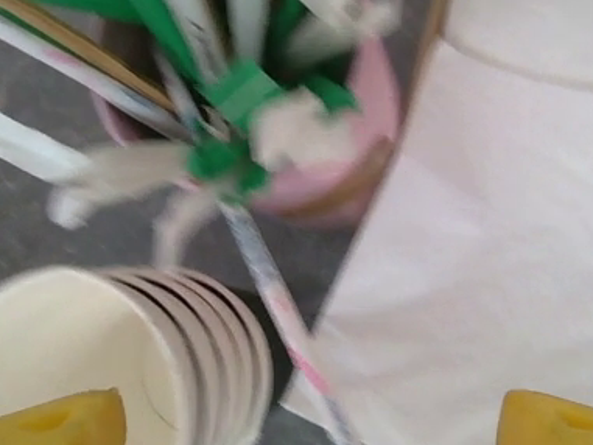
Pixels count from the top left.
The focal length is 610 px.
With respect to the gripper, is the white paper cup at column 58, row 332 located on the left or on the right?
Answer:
Left, no doubt.
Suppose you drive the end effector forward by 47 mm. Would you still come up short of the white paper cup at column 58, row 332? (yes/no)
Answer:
yes
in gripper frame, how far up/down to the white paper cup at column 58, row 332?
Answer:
You'd move 72 mm down.
